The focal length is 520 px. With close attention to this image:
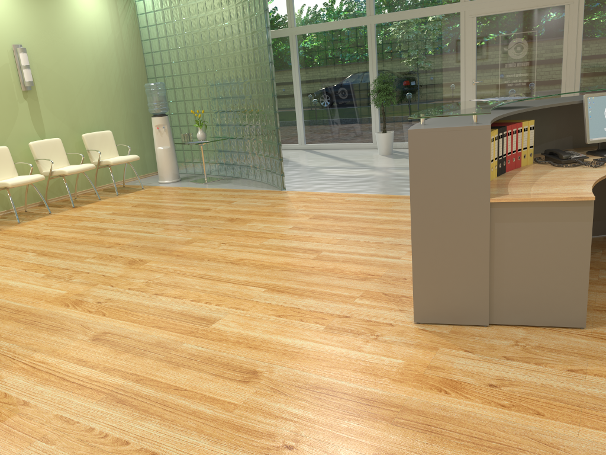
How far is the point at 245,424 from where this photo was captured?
2197 mm

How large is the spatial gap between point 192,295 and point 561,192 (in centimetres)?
237

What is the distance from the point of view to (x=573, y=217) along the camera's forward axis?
2573 mm

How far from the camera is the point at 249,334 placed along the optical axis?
9.80 feet

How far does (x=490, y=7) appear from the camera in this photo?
8.25 m

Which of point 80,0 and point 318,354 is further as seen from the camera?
point 80,0

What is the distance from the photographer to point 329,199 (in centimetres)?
612

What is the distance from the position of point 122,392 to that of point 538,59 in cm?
797

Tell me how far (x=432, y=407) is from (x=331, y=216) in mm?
3283

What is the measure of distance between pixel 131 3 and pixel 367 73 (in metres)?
4.18

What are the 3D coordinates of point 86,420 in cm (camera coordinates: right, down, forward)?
(-96, 85, 232)

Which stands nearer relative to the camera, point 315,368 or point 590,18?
point 315,368

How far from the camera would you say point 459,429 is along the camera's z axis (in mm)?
2053

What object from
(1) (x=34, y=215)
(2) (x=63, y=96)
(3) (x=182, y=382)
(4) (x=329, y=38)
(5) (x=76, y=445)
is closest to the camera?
(5) (x=76, y=445)

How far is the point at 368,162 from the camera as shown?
842 centimetres

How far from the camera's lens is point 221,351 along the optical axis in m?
2.83

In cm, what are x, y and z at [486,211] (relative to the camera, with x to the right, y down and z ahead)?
(93, -8, 266)

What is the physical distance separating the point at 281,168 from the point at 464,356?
15.0 feet

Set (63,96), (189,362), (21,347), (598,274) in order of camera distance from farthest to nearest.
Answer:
(63,96), (598,274), (21,347), (189,362)

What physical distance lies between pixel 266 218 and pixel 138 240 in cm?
129

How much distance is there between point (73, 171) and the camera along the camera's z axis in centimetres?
688

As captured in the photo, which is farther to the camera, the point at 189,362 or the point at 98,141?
the point at 98,141

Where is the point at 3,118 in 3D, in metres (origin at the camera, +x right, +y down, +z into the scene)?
(-3.87, -1.41, 6.80)
